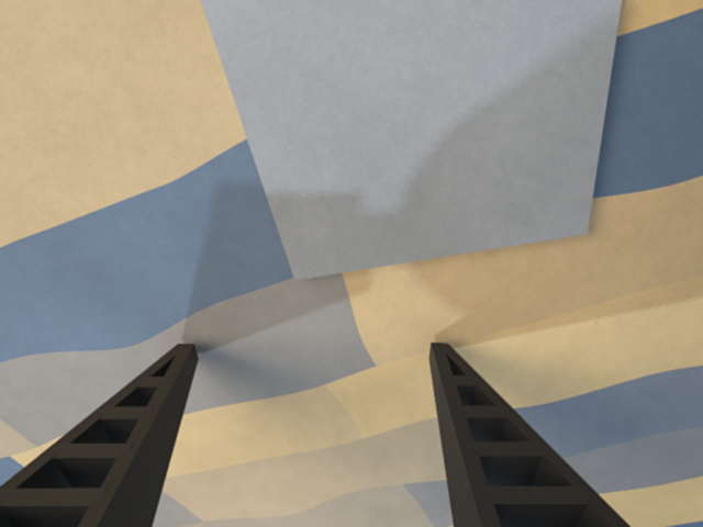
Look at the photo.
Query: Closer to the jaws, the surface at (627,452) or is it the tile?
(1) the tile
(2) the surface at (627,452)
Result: (1)
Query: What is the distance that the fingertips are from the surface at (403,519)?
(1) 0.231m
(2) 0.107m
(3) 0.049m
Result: (2)
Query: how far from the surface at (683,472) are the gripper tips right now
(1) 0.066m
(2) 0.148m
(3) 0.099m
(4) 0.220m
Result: (2)
